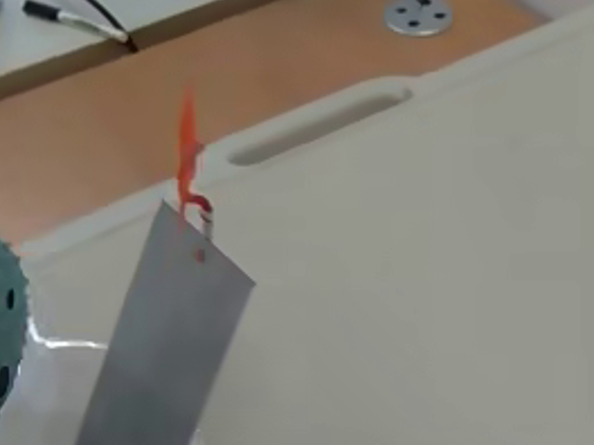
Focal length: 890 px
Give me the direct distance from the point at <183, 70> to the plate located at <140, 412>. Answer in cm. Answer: 68.6 cm
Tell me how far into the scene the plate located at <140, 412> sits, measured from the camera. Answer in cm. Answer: 25.1 cm
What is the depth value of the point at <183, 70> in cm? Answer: 90.4 cm
